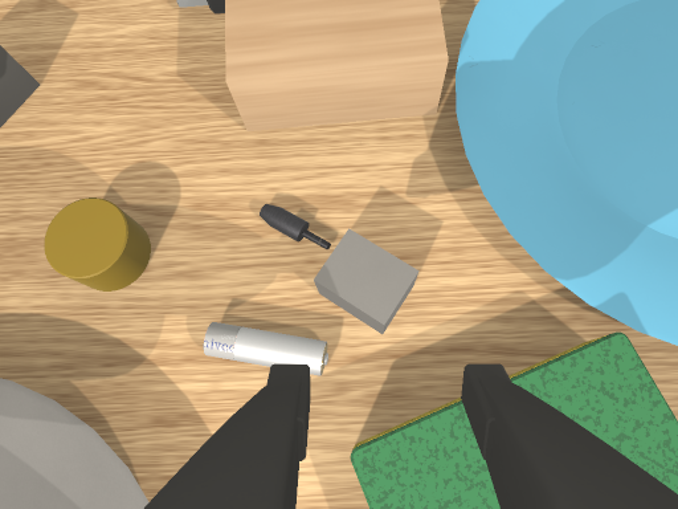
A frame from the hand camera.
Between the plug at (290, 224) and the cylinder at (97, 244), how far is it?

3 inches

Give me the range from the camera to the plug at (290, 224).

9 inches

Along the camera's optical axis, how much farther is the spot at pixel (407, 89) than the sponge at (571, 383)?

2 inches

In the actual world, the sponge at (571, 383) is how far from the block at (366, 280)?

3 inches

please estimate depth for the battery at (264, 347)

8 inches

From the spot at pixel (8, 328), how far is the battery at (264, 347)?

5 inches

